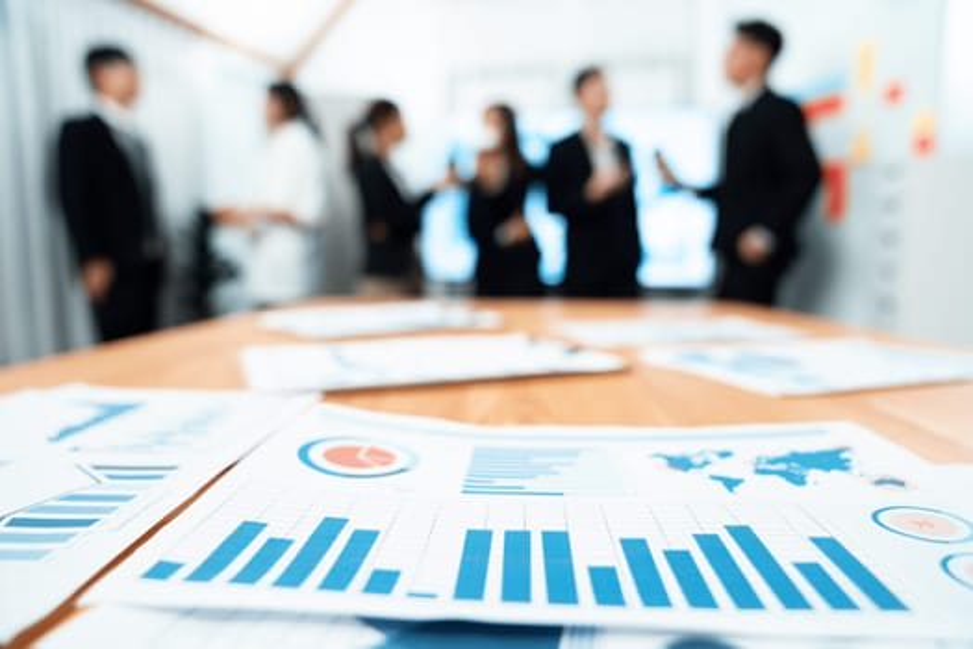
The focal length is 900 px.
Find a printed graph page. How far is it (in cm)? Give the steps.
Position in the image: (416, 364)
Edges: (245, 368), (623, 360)
Span in the image = sqrt((623 - 245)**2 + (368 - 360)**2) = 378 px
Physical span ~ 31.5 cm
Depth = focal length * physical span / span in the image = 900 * 31.5 / 378 = 75.0 cm
